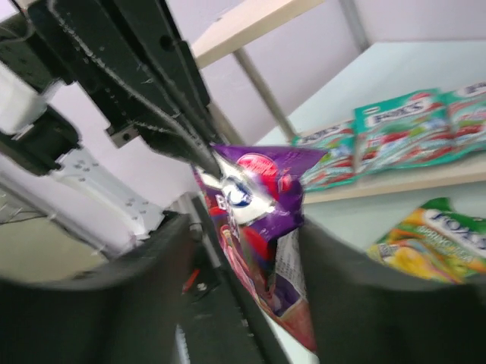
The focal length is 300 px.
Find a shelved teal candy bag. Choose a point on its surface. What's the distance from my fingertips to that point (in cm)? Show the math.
Where the fingertips would meet: pixel (244, 217), depth: about 14.9 cm
Shelved teal candy bag: pixel (404, 132), depth: about 43.6 cm
Ahead = object depth - fingertip depth = 43.6 - 14.9 = 28.7 cm
Right of the fingertips: about 23.5 cm
Down from the fingertips: about -9.3 cm
Straight-line distance = sqrt(ahead^2 + right^2 + down^2) = sqrt(28.7^2 + 23.5^2 + (-9.3)^2) = 38.2 cm
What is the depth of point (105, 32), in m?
0.15
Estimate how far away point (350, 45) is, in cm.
91.5
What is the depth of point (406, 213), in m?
0.45
